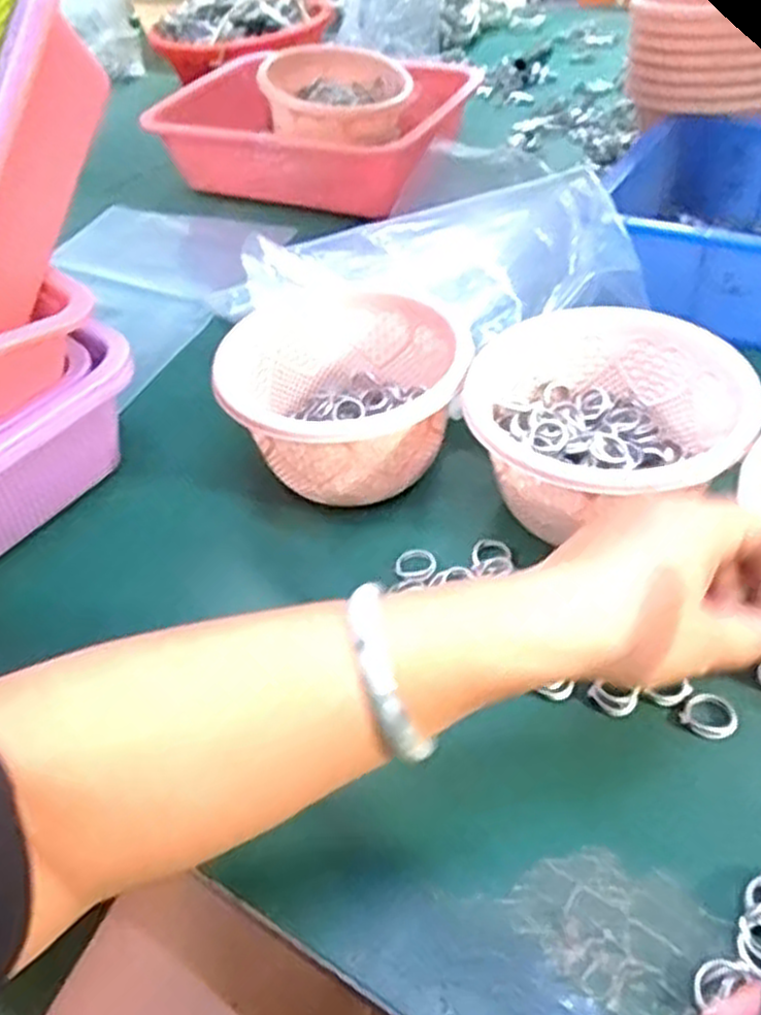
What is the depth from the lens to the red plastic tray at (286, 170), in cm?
85.7
